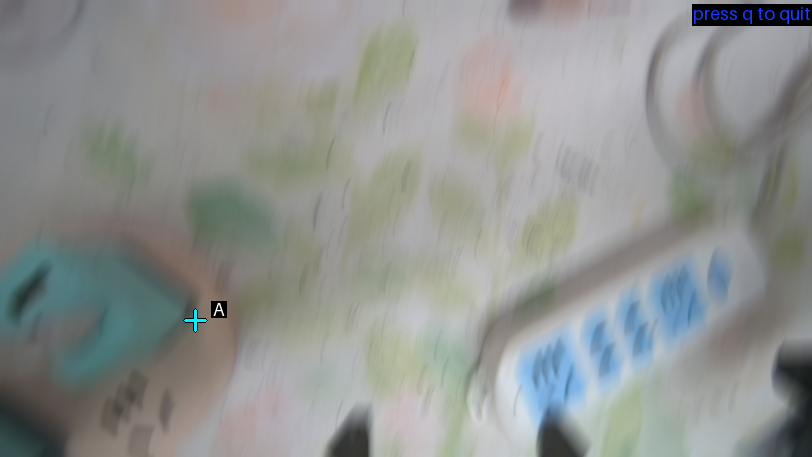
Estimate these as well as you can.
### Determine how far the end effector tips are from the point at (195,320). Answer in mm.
Around 132 millimetres

